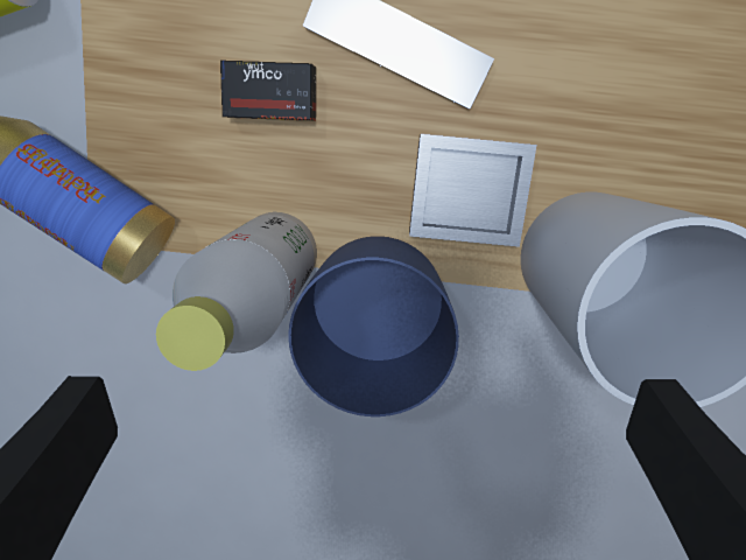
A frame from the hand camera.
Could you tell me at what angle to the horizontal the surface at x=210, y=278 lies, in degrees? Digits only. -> 64
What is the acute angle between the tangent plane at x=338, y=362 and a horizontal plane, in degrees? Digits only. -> 88
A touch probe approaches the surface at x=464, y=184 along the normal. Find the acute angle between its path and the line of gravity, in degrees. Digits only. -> 0
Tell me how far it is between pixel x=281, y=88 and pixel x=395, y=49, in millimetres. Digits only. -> 78
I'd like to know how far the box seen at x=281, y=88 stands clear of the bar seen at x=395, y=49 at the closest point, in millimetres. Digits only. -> 19
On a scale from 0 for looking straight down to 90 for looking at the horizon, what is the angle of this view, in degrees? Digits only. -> 16
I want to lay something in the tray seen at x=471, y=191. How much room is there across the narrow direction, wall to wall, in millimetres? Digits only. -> 52
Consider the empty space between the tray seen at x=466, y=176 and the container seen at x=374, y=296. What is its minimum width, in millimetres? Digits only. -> 8
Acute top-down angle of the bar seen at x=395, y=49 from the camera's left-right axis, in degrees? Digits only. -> 25
